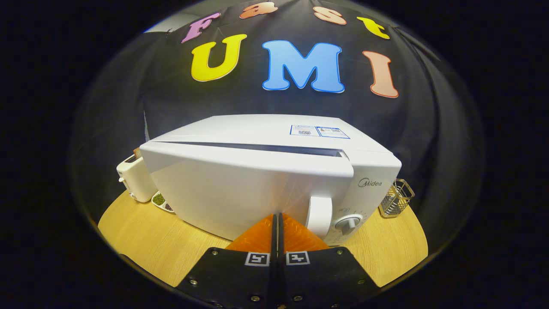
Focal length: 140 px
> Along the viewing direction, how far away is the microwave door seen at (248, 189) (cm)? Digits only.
13.2
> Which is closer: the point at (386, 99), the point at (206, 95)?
point at (386, 99)
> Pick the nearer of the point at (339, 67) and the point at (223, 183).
point at (223, 183)
